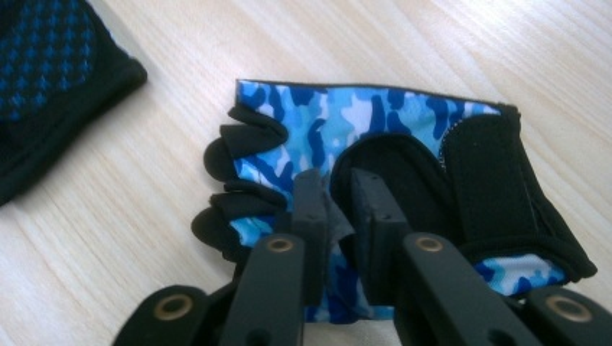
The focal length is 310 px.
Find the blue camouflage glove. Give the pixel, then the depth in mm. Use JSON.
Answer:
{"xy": [376, 136], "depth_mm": 94}

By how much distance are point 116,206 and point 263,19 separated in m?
0.099

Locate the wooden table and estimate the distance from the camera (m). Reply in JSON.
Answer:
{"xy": [505, 49], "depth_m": 0.146}

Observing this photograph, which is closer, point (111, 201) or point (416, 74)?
point (111, 201)

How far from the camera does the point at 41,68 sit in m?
0.115

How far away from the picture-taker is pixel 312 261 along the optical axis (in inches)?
2.79

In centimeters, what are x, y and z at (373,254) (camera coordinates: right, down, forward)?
(1.6, 1.9, 7.4)

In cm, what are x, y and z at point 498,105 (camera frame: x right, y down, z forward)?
(7.4, -2.6, 11.9)

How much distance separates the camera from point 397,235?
7.3cm

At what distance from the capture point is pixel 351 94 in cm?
11.7

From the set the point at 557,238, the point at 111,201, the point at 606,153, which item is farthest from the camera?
the point at 606,153

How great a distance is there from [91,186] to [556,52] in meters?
0.209

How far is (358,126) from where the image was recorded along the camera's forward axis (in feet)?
0.321

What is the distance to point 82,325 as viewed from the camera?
0.100 m

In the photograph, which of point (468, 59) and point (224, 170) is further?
point (468, 59)

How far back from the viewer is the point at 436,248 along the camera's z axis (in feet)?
0.220

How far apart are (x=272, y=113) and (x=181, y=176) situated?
0.041m

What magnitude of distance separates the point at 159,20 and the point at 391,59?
0.104 meters

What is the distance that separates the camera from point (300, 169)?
0.092 m

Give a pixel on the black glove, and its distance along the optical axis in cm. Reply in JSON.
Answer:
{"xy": [49, 87], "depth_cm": 11.3}
